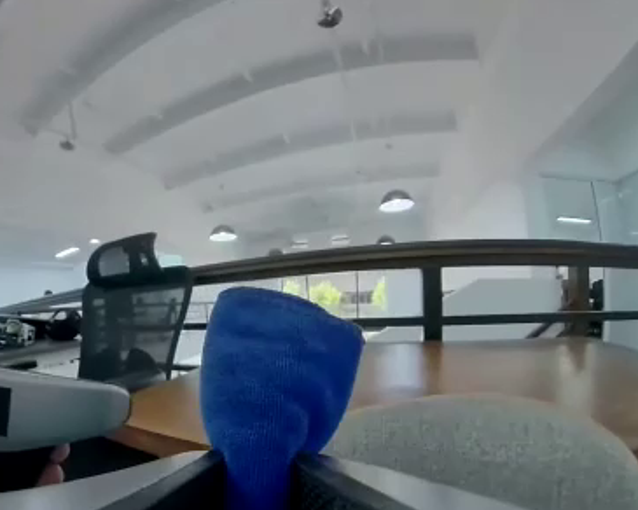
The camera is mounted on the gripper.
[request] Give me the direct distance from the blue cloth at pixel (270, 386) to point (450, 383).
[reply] 37 centimeters
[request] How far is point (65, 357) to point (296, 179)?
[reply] 506 centimeters
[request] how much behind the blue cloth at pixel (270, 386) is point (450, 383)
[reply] 27 centimeters
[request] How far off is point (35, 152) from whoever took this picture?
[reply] 251 centimeters
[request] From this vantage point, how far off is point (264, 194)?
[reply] 564 centimeters
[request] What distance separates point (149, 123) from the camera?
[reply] 336 centimeters
